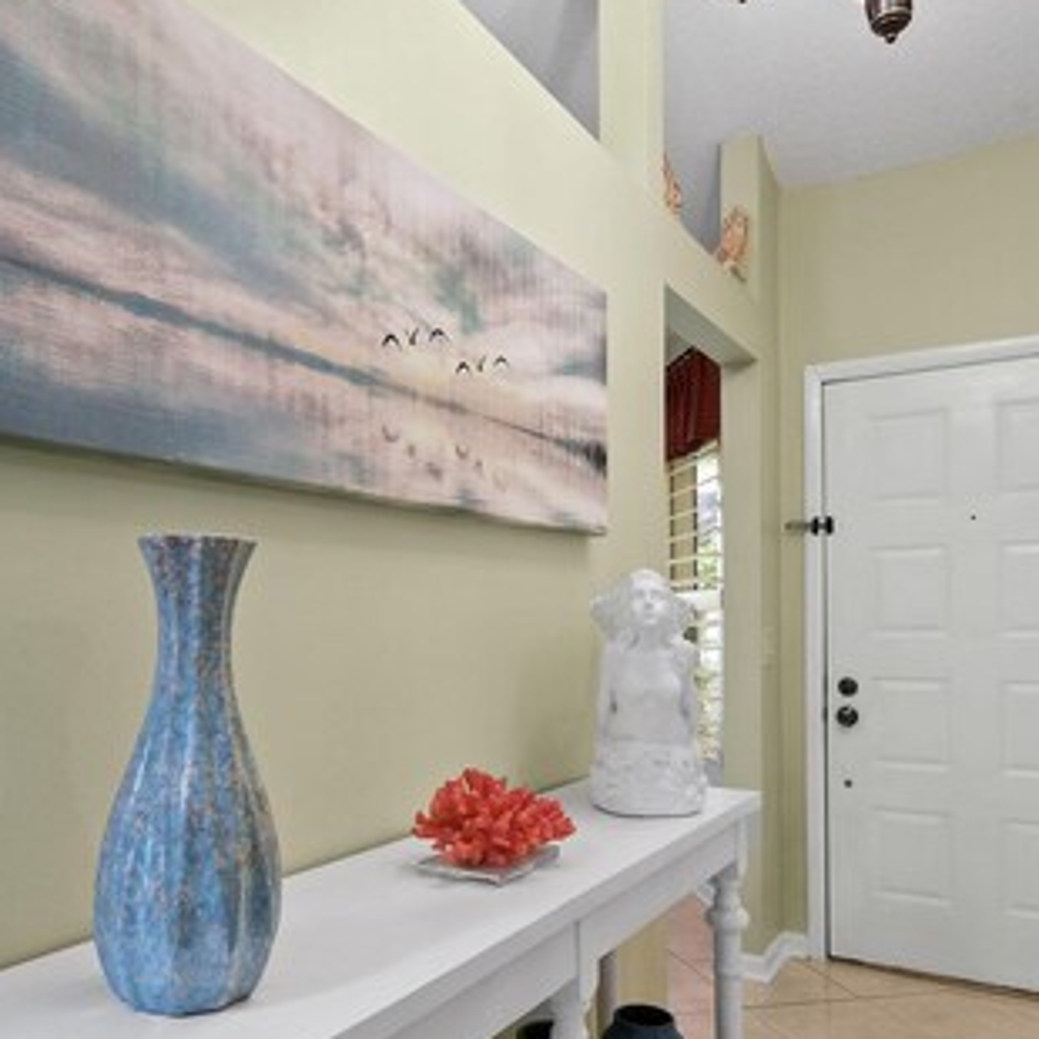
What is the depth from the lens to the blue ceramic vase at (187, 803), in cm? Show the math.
Edges: (187, 532), (187, 1017)
Actual size across the view ≈ 37.9 cm
Size in the image = 1017 − 532 = 485 px
Focal length ≈ 1030 px
Distance from the camera = focal length × actual size / size in the image = 1030 × 37.9 / 485 = 80.5 cm
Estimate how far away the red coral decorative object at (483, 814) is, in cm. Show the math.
Edges: (413, 824), (574, 824)
Actual size across the view ≈ 19.2 cm
Size in the image = 574 − 413 = 161 px
Distance from the camera = focal length × actual size / size in the image = 1030 × 19.2 / 161 = 122.8 cm
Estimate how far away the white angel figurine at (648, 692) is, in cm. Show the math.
Edges: (649, 569), (648, 817)
Actual size across the view ≈ 39.1 cm
Size in the image = √((649 − 648)² + (817 − 569)²) = 248 px
Distance from the camera = focal length × actual size / size in the image = 1030 × 39.1 / 248 = 162.4 cm
